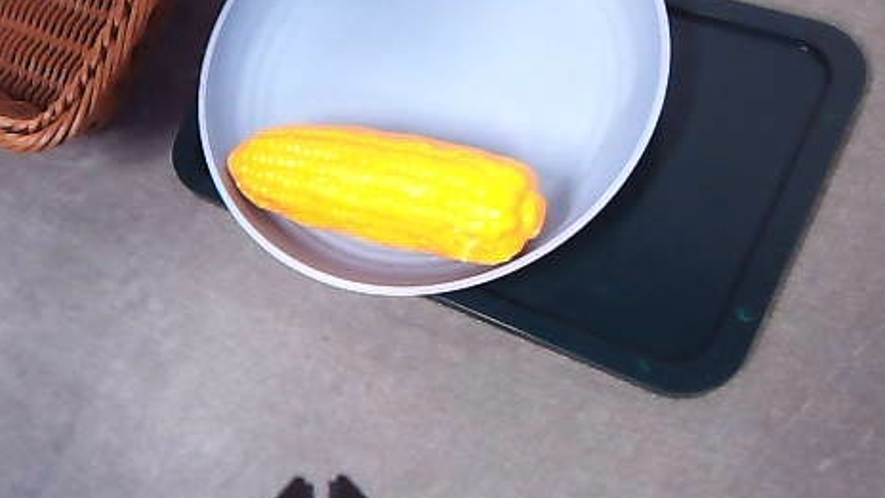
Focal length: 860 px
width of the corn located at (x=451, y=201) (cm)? About 4.4 centimeters across.
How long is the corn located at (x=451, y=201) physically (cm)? It's 13.4 centimeters long.
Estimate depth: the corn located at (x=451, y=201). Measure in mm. Somewhere near 322 millimeters.
